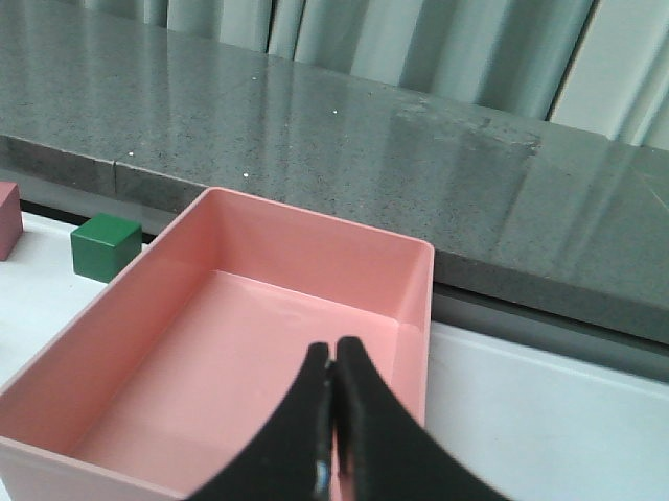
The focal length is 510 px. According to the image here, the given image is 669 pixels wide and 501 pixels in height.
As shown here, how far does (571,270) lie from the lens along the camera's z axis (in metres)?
0.544

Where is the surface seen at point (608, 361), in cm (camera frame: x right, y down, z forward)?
(30.4, 13.5, 56.8)

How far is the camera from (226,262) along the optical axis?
566mm

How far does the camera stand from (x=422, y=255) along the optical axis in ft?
1.695

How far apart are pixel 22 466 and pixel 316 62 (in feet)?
3.252

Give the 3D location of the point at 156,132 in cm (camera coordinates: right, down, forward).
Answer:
(-21.7, -13.2, 64.2)

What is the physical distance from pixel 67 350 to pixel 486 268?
0.384 meters

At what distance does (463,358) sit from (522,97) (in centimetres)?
73.1

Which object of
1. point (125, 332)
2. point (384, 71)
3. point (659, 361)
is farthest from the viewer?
point (384, 71)

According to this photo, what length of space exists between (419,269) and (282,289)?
15.3 centimetres

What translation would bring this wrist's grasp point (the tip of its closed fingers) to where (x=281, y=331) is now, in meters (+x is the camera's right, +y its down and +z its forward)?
(-0.052, 0.060, 0.394)

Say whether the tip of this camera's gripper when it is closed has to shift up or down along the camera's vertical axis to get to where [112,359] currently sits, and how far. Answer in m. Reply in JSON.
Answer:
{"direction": "down", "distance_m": 0.060}

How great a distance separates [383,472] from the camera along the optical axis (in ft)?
0.217

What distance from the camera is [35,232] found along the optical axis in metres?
0.586

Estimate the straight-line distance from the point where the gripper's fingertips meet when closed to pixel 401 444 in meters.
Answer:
0.044

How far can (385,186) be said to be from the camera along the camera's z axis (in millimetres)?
639

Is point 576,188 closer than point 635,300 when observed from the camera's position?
No

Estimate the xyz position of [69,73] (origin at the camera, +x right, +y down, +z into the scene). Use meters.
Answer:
(-0.381, -0.240, 0.756)

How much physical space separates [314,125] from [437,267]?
1.120 feet

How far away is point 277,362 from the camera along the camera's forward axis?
0.474 m

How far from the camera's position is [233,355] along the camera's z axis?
47.1 cm

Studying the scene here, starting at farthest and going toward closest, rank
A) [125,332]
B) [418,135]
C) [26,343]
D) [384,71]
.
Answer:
1. [384,71]
2. [418,135]
3. [26,343]
4. [125,332]

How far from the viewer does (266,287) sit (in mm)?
564

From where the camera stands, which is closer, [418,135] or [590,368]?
[590,368]

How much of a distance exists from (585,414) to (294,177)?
39.3cm

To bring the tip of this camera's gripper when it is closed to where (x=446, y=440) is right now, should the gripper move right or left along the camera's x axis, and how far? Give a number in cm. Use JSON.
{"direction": "right", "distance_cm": 9.6}
